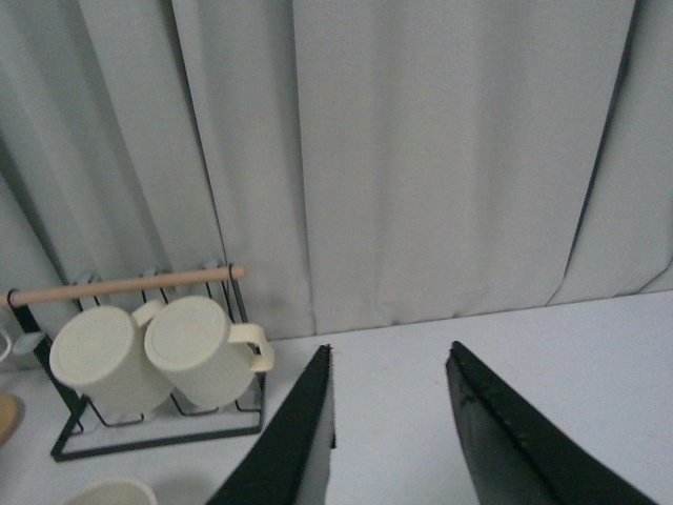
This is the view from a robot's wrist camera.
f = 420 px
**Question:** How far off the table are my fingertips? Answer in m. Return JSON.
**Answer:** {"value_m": 0.319}

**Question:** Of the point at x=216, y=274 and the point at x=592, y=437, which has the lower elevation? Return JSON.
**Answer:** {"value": "point at x=592, y=437"}

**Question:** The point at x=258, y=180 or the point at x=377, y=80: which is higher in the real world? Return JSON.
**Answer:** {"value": "point at x=377, y=80"}

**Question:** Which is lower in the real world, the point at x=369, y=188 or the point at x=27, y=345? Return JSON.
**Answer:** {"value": "point at x=27, y=345"}

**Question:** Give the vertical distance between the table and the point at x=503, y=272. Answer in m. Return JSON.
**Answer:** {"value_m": 0.076}

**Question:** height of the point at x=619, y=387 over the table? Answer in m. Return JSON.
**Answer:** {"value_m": 0.000}

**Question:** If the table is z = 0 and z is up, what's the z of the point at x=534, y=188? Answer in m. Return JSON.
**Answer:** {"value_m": 0.189}

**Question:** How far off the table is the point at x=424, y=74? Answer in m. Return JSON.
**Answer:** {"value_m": 0.318}

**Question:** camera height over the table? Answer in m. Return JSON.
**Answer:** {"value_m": 0.393}

